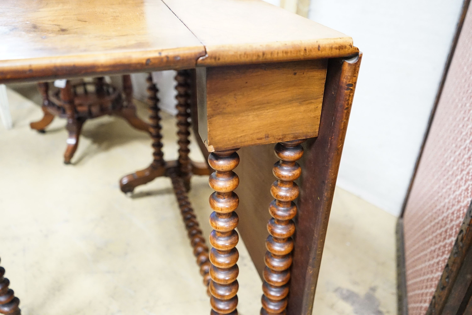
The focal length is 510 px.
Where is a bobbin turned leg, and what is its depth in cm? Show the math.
Location: (183, 124)
Edge pixels: (181, 70), (187, 190)
Span in pixels = sqrt((187 - 181)**2 + (190 - 70)**2) = 120 px
Physical span ~ 45.6 cm
Depth = focal length * physical span / span in pixels = 510 * 45.6 / 120 = 193.8 cm
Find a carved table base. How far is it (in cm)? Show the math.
Location: (86, 107)
Edge pixels: (29, 124), (131, 101)
Span in pixels = sqrt((131 - 29)**2 + (124 - 101)**2) = 105 px
Physical span ~ 48.8 cm
Depth = focal length * physical span / span in pixels = 510 * 48.8 / 105 = 237.0 cm
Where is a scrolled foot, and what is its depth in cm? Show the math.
Location: (140, 178)
Edge pixels: (120, 187), (164, 167)
Span in pixels = sqrt((164 - 120)**2 + (187 - 167)**2) = 48 px
Physical span ~ 19.5 cm
Depth = focal length * physical span / span in pixels = 510 * 19.5 / 48 = 207.2 cm
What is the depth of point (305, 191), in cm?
120.7
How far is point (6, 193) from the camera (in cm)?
206.0
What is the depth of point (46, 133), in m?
2.551
